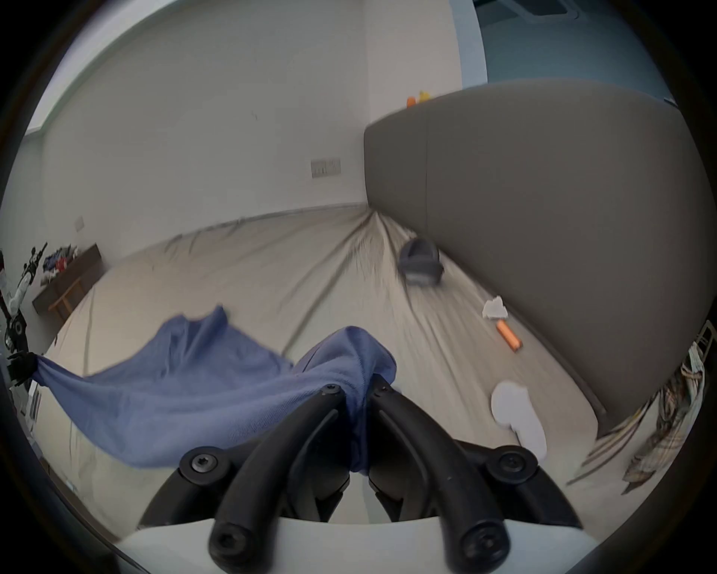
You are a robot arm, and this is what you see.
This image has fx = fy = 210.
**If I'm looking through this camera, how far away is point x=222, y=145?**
The picture puts point x=222, y=145 at a depth of 34.7 inches.

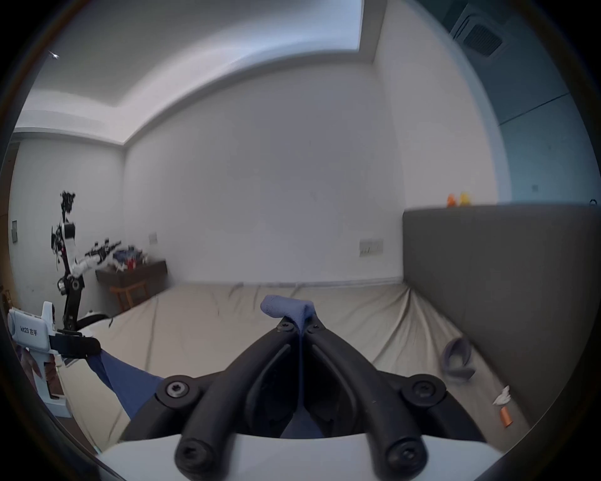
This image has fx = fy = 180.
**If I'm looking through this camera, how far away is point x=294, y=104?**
The picture puts point x=294, y=104 at a depth of 46.0 inches.

